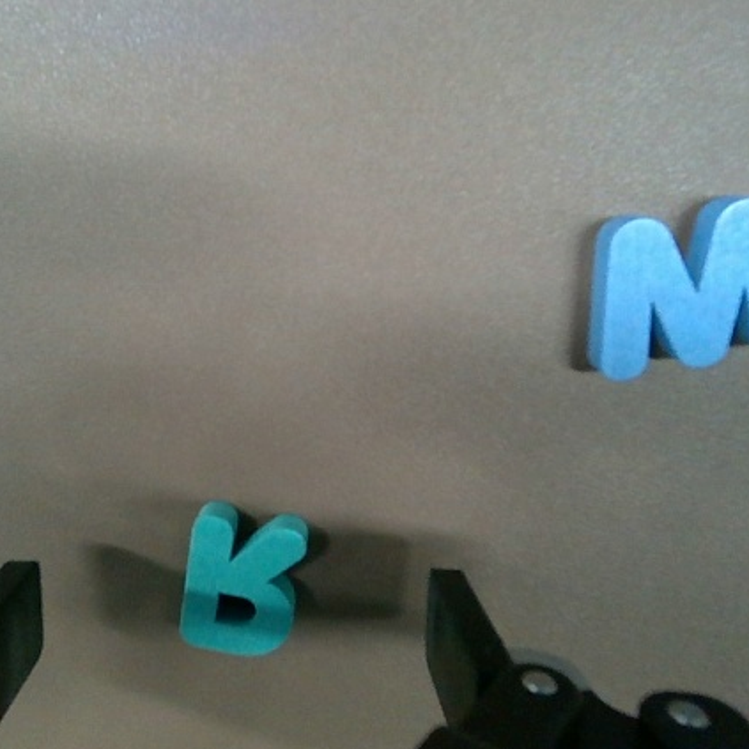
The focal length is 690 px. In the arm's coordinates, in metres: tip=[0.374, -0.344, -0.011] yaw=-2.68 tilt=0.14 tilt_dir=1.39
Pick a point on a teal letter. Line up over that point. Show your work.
Teal letter: at (239, 579)
Going straight down, the gripper lands at: (235, 603)
Gap right in the image ≈ 0.004 m
Gap up in the image ≈ 0.014 m
Image right, in the arm's axes = (cos(yaw), sin(yaw)) = (cos(-2.68), sin(-2.68)) = (-0.895, -0.445)
Image up, in the arm's axes = (-sin(yaw), cos(yaw)) = (0.445, -0.895)
Move = gap right × image right + gap up × image up = 0.004 × (-0.895, -0.445) + 0.014 × (0.445, -0.895) = (0.003, -0.014) m
Goal = tip + move = (0.374, -0.344) + (0.003, -0.014) = (0.377, -0.358) m
Distance to move = √(0.003² + (-0.014)²) = 0.014 m
Lined up already (within 0.02 m)? 0.014 < 0.02, so yes
